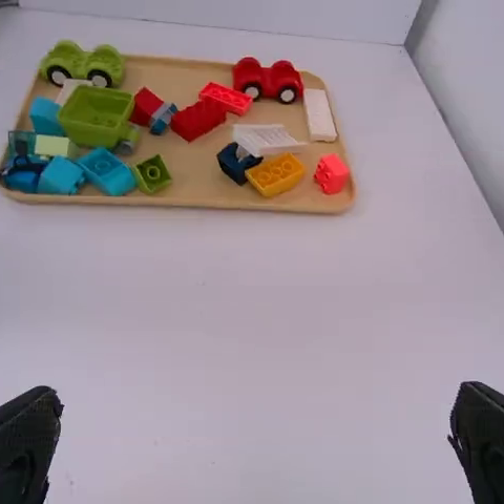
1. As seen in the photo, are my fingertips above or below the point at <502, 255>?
below
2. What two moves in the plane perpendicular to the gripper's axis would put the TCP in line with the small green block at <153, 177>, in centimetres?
left by 10.8 / down by 3.9
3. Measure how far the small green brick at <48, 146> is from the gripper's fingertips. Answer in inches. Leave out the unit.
15.8
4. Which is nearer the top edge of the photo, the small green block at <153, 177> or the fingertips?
the small green block at <153, 177>
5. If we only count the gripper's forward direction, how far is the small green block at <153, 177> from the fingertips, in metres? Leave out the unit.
0.345
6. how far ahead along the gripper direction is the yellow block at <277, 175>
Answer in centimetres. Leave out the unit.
37.0
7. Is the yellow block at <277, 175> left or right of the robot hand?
right
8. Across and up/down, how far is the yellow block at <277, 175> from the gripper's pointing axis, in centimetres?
right by 2.1 / down by 4.3
